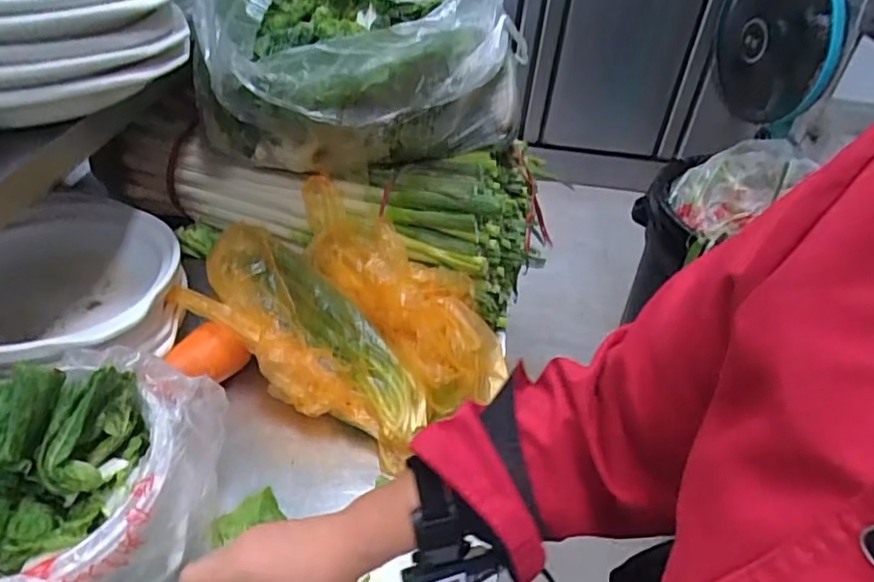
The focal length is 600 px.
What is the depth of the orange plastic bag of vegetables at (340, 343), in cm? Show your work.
Edges: (226, 229), (456, 410)
Actual size ≈ 36.9 cm
Size in pixels = √((456 - 226)² + (410 - 229)²) = 293 px
Depth = focal length × actual size / size in pixels = 600 × 36.9 / 293 = 75.6 cm
